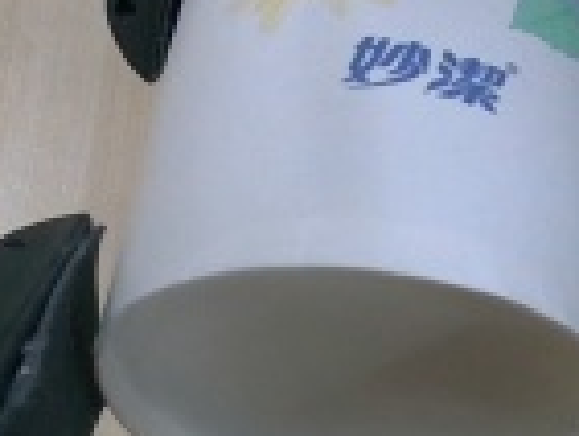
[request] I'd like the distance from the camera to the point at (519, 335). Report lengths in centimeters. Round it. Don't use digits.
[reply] eight centimetres
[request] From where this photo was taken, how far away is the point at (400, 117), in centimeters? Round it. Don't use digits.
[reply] eight centimetres
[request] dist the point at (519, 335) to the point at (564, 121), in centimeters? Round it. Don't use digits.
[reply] two centimetres
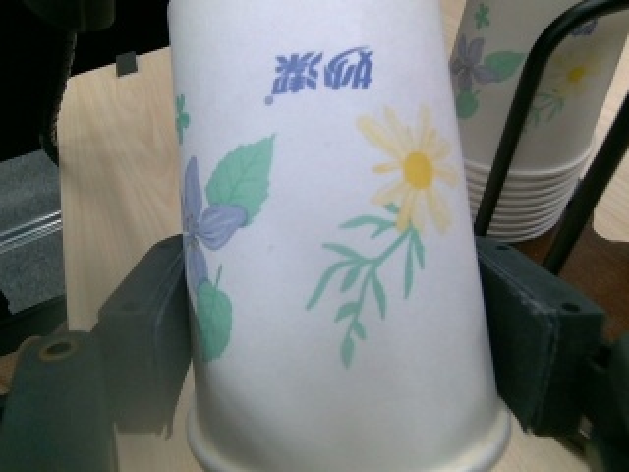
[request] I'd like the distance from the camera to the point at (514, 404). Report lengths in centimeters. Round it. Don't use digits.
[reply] seven centimetres
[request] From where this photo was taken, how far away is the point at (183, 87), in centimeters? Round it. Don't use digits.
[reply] seven centimetres
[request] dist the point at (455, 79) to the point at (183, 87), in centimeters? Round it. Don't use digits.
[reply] fifteen centimetres
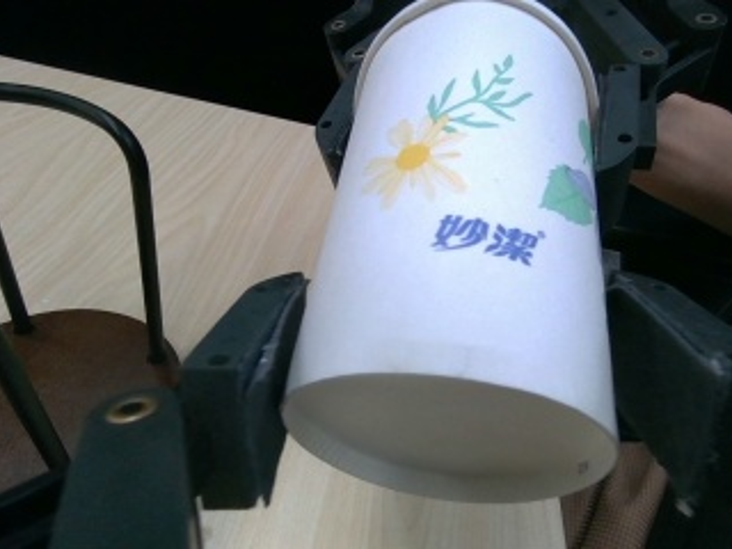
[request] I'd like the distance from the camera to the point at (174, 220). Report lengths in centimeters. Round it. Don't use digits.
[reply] thirty-five centimetres
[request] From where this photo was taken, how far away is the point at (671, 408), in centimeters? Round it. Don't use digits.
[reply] seven centimetres
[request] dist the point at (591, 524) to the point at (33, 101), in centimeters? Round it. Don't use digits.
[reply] thirty-three centimetres
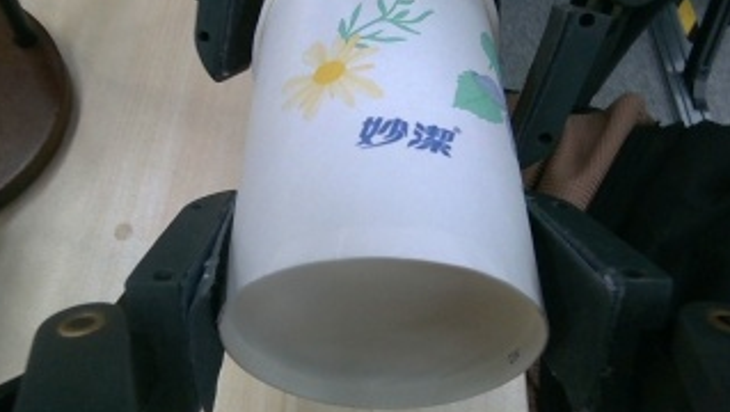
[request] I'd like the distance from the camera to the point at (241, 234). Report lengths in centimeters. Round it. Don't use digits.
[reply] seven centimetres
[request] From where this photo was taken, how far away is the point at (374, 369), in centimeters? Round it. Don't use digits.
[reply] nine centimetres
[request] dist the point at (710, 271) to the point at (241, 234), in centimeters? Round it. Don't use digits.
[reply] twenty-six centimetres
